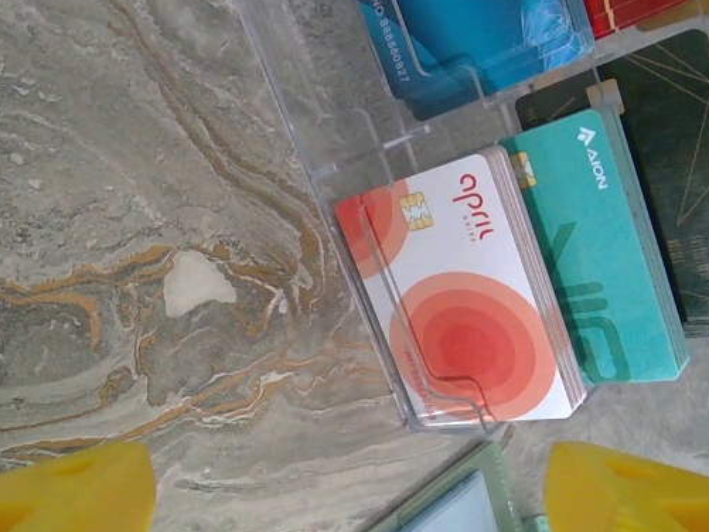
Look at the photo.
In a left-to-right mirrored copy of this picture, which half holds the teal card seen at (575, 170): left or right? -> left
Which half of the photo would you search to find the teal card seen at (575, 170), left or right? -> right
